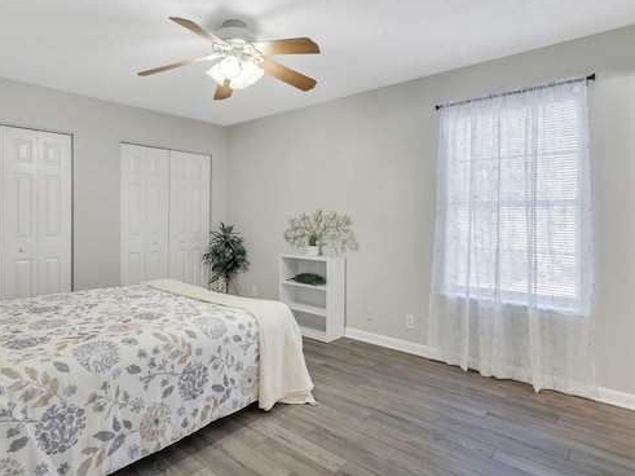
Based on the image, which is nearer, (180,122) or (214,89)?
(214,89)

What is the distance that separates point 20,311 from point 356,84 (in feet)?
11.2

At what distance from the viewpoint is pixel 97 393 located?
1.76 meters

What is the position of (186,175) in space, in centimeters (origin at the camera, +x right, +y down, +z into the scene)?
(-174, -84, 491)

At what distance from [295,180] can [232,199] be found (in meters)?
1.20

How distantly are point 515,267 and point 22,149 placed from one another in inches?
179

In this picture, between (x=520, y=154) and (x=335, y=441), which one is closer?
(x=335, y=441)

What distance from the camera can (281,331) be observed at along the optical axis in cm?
271

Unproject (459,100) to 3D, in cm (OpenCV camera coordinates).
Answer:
(124, -122, 346)

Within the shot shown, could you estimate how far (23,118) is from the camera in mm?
3407

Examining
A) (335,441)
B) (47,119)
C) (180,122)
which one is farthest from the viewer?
(180,122)

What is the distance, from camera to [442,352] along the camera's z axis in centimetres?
358

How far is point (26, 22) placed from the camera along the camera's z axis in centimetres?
235

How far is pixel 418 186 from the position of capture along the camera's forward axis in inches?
147

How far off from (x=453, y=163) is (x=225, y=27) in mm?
2199

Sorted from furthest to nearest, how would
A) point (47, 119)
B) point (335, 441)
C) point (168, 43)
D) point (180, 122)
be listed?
point (180, 122) > point (47, 119) > point (168, 43) > point (335, 441)

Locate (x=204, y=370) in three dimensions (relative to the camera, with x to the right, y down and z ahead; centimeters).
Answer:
(-67, 78, 223)

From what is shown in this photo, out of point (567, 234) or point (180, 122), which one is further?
point (180, 122)

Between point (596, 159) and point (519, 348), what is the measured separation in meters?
1.53

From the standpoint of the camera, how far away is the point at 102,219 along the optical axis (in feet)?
13.3

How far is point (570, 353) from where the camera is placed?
9.90 feet

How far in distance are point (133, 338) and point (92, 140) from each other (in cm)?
288

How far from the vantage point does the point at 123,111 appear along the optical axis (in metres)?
4.18
